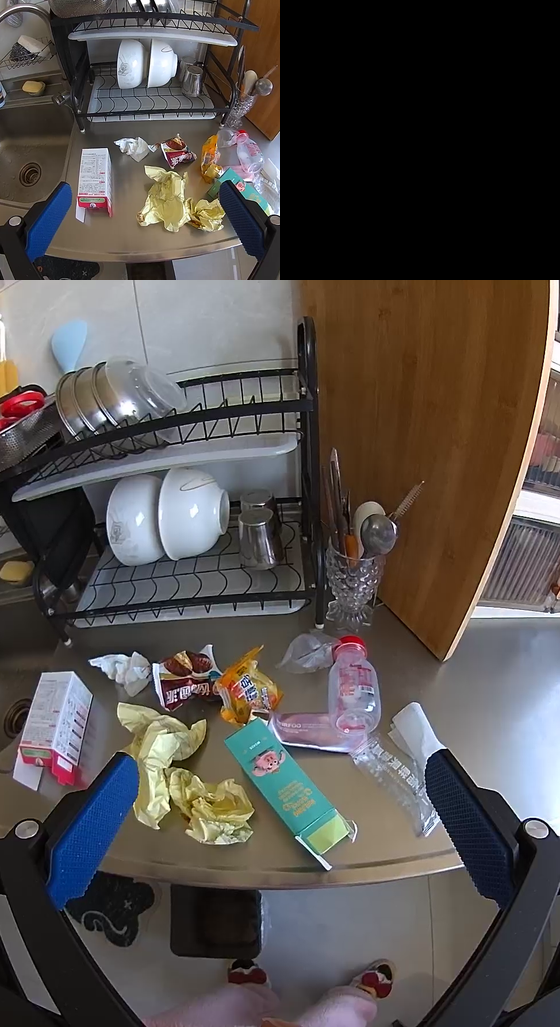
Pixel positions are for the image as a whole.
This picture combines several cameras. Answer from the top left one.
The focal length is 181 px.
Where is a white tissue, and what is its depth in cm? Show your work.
Location: (132, 145)
Edges: (121, 138), (146, 154)
Span in pixels = sqrt((146 - 121)**2 + (154 - 138)**2) = 30 px
Real span ~ 7.3 cm
Depth = focal length * real span / span in pixels = 181 * 7.3 / 30 = 44.0 cm
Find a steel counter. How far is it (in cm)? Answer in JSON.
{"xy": [100, 230], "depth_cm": 32.1}
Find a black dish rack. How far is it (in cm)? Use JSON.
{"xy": [166, 16], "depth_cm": 26.0}
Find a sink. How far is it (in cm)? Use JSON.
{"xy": [8, 154], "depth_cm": 66.9}
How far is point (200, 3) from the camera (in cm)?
44.8
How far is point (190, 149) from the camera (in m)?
0.456
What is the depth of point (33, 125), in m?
0.658
